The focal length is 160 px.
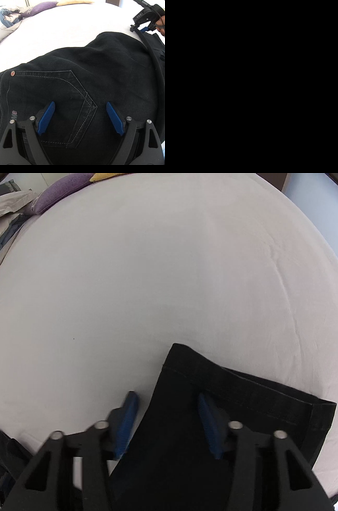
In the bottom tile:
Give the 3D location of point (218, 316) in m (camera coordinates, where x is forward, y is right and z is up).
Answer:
(0.130, 0.042, 0.022)

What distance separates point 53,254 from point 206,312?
26.9 cm

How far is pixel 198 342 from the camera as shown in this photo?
0.126 m

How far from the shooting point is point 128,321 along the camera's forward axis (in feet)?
0.450

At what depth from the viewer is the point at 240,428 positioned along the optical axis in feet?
0.228

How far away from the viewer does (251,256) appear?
14.6 cm

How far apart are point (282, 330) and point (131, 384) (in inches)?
5.66

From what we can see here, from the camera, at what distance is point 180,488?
0.310 feet

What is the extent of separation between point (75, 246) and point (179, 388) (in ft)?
0.823

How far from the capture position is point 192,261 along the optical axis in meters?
0.149

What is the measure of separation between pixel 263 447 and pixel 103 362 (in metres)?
0.132

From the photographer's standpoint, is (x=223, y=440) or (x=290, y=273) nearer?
(x=223, y=440)

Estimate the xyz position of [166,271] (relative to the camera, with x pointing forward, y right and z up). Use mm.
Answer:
(147, -2, 69)

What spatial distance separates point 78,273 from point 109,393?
15.0 cm

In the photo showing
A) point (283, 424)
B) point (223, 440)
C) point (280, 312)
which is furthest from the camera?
point (280, 312)

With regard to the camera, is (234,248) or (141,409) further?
(234,248)

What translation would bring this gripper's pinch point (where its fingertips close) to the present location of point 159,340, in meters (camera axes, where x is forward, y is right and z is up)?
(0.003, -0.007, 0.047)

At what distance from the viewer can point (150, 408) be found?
0.380ft

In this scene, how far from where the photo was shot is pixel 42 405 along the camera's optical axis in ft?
0.403

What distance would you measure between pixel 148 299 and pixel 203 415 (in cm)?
10.6

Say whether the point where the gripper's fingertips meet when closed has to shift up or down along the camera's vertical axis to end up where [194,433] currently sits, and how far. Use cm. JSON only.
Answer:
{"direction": "down", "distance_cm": 2.5}

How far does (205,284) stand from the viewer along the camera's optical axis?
0.139m

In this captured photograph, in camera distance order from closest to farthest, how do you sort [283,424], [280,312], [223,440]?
1. [223,440]
2. [283,424]
3. [280,312]

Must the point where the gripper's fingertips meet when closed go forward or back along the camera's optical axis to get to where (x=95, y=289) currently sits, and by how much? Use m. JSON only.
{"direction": "forward", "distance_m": 0.025}

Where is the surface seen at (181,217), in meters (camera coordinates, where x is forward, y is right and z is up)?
(0.177, 0.019, 0.179)

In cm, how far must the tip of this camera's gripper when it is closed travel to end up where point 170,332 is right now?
5.4

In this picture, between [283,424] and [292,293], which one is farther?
[292,293]
